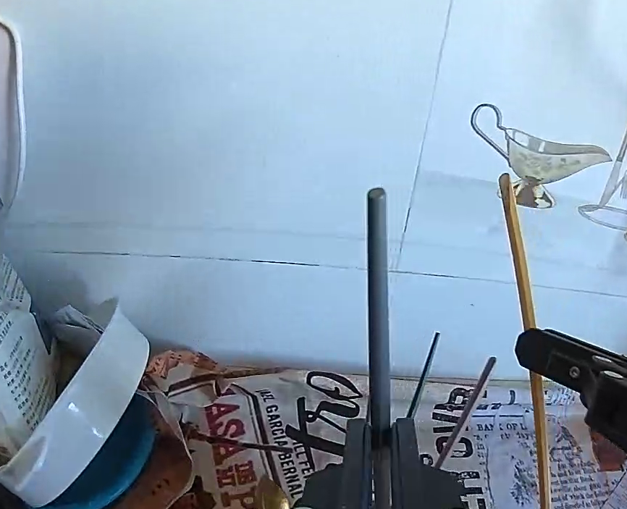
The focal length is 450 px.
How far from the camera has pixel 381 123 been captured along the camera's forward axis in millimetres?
320

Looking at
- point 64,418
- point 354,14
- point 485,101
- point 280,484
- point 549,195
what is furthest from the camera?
point 280,484

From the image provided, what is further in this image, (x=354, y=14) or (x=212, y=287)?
(x=212, y=287)

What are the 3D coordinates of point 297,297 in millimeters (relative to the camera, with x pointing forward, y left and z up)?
(400, 14, -39)

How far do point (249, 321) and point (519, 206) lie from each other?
0.264 meters

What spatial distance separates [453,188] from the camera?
0.342m

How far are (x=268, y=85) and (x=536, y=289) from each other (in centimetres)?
30.0

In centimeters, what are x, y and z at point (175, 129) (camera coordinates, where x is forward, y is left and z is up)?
(32.6, 10.8, 9.8)

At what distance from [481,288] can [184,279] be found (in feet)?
0.893

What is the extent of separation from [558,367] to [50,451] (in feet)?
0.970

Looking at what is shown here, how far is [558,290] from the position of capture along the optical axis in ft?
1.262

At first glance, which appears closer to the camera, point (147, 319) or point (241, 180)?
point (241, 180)

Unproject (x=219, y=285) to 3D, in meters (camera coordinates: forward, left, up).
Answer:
(0.396, 0.085, -0.026)

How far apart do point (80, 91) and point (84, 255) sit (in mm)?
153

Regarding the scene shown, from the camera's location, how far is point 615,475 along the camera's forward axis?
0.369m

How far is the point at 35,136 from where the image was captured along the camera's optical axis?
12.77 inches

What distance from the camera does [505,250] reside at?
36.7cm

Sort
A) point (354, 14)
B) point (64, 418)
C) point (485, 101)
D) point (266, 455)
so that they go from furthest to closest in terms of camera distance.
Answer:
point (266, 455) → point (485, 101) → point (354, 14) → point (64, 418)

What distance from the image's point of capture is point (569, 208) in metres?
0.341

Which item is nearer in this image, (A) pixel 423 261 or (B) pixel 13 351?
(B) pixel 13 351

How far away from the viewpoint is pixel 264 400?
1.448 ft

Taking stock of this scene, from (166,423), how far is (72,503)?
0.361ft

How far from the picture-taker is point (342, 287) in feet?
1.292
